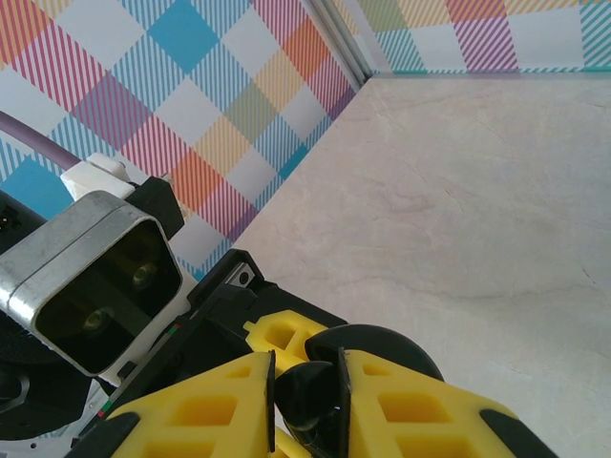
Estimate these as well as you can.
nearer of the spot at (x=457, y=118) and the spot at (x=74, y=176): the spot at (x=74, y=176)
the spot at (x=305, y=88) depth estimate: 30.6 in
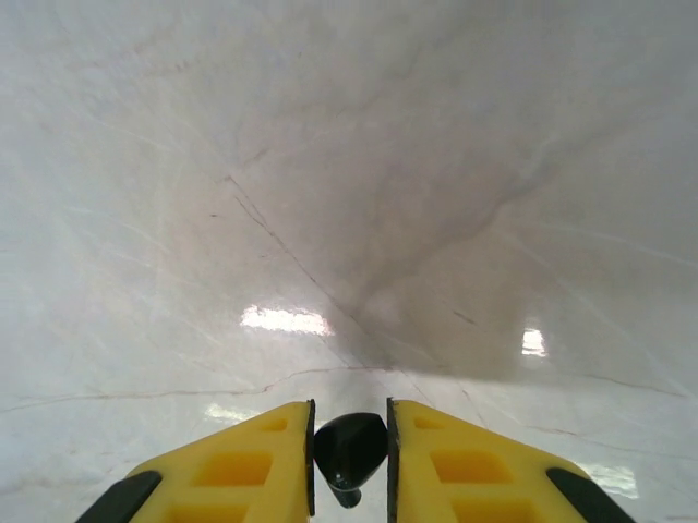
nearer of the spot at (x=256, y=140) and the spot at (x=360, y=387): the spot at (x=256, y=140)
the spot at (x=120, y=80) depth estimate: 3.6 in
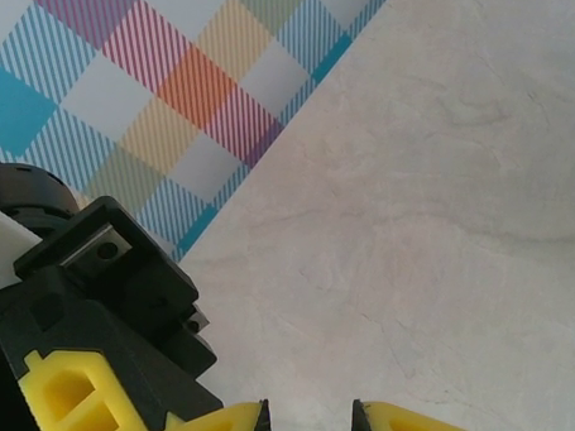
nearer of the spot at (x=540, y=301) and the spot at (x=324, y=156): the spot at (x=540, y=301)
the spot at (x=18, y=300) depth estimate: 5.0 in
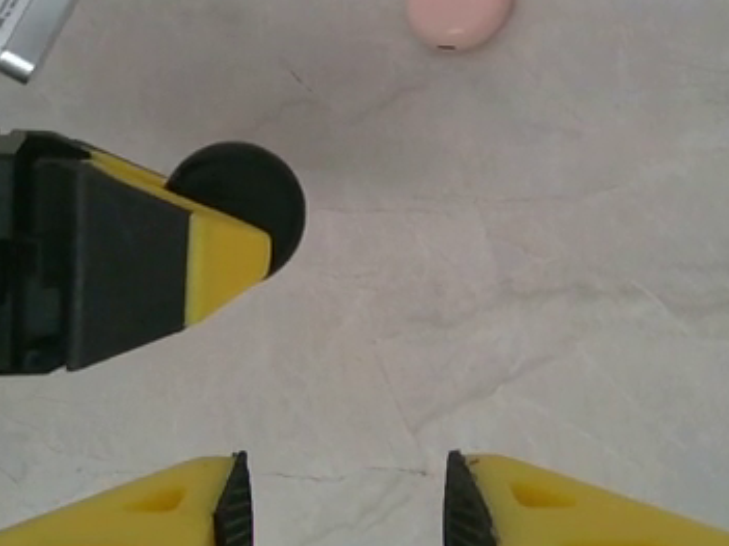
nearer of the spot at (x=551, y=264) and the spot at (x=252, y=38): the spot at (x=551, y=264)
the spot at (x=106, y=484) depth estimate: 15.4 in
